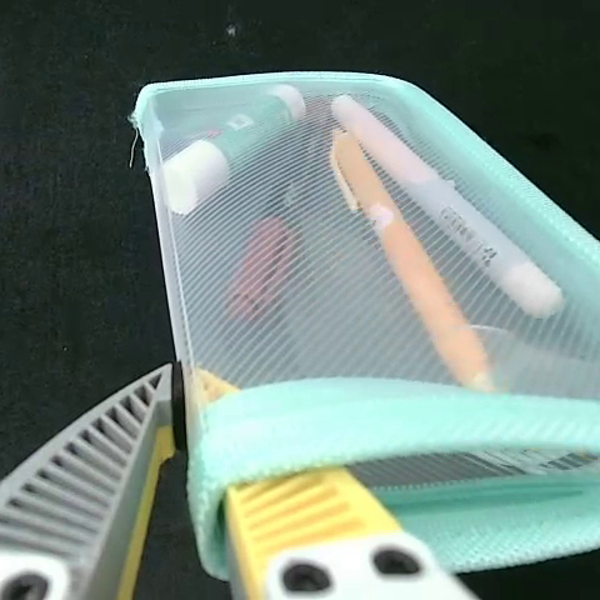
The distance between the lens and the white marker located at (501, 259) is 0.196 m.
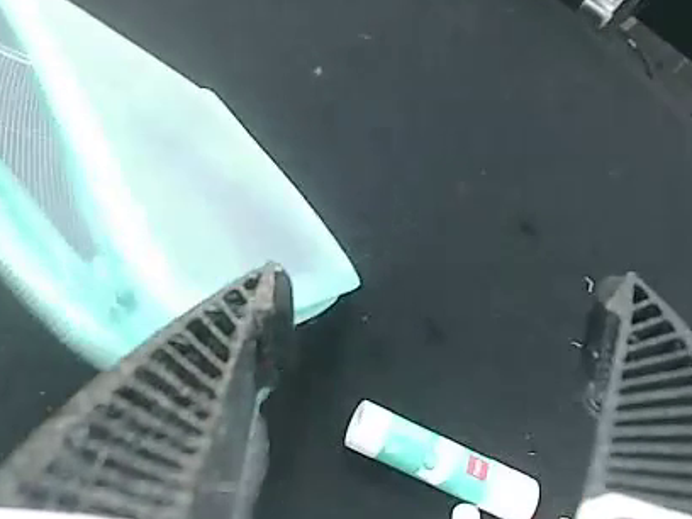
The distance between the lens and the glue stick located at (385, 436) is 0.309 m.
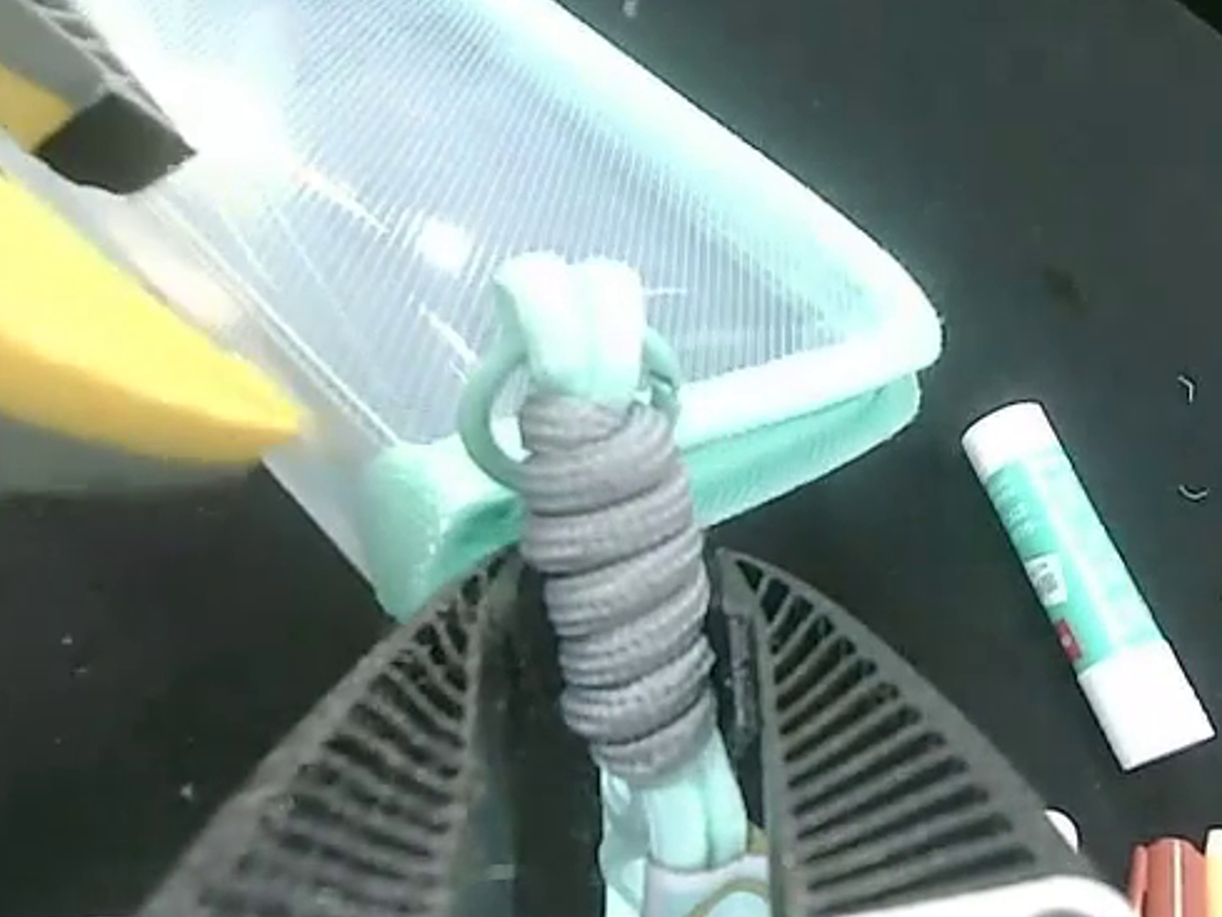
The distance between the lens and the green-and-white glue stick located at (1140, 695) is 0.225 m.
